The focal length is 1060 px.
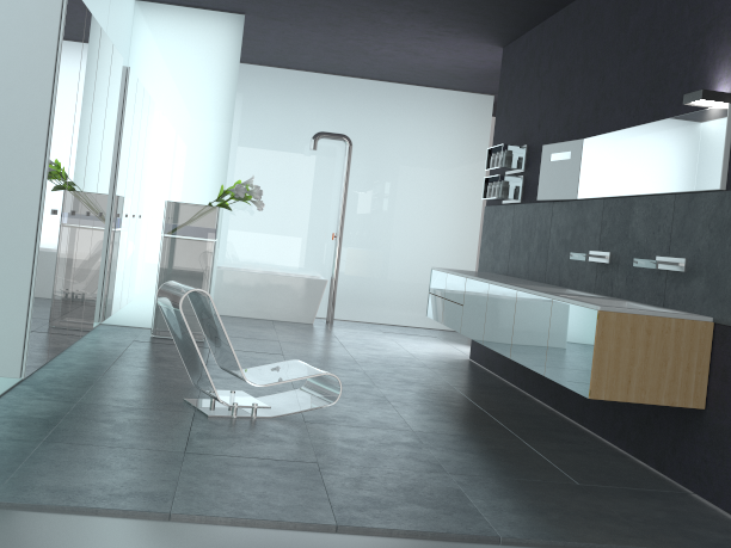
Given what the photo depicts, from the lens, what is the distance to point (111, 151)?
8485mm

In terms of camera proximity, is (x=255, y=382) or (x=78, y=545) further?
(x=255, y=382)

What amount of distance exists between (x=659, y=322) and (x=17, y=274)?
3.73 metres

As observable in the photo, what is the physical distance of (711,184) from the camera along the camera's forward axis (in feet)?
21.5

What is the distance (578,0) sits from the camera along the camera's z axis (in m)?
9.81

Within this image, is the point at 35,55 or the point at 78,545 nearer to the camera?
the point at 78,545

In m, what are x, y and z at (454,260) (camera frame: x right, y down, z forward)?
(1.40, -0.21, 16.66)

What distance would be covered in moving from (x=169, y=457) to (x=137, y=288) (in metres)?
6.60

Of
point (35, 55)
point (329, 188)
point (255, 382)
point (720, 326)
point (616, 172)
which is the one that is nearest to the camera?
point (35, 55)

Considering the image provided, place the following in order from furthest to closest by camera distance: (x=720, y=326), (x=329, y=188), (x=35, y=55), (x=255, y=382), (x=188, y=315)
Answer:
(x=329, y=188) > (x=188, y=315) > (x=255, y=382) > (x=720, y=326) > (x=35, y=55)

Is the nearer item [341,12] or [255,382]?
[255,382]

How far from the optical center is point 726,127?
21.0ft

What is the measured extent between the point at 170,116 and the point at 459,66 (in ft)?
13.8

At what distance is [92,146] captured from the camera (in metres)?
7.42

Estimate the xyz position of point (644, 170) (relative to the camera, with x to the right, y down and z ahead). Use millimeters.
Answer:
(2037, -759, 7675)

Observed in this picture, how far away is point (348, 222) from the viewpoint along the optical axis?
647 inches

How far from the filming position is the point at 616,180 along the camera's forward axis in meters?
8.23

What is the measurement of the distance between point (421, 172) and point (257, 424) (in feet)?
32.1

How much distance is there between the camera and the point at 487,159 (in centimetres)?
1183

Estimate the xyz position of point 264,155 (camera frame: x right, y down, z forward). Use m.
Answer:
(-1.55, -1.82, 16.23)

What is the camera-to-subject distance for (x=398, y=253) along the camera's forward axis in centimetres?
1655

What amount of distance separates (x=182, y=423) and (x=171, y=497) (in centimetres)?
187

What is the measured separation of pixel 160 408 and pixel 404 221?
374 inches
